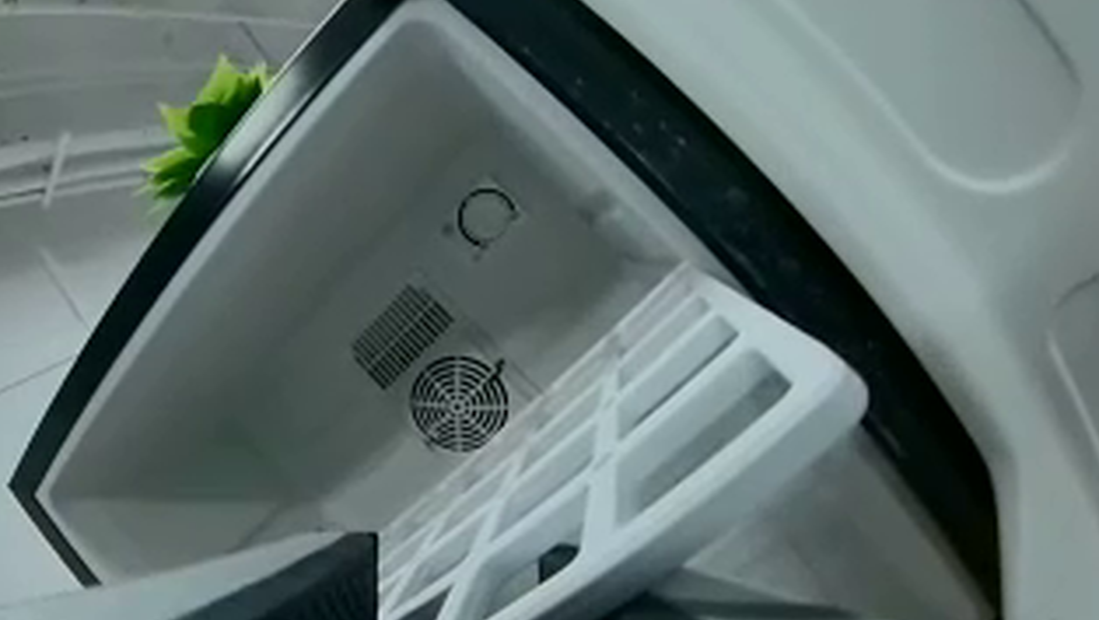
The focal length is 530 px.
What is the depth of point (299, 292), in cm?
37.1
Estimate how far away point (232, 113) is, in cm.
38.1
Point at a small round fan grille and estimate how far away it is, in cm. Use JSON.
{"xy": [460, 408], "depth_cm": 43.0}
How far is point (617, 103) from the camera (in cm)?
14.1
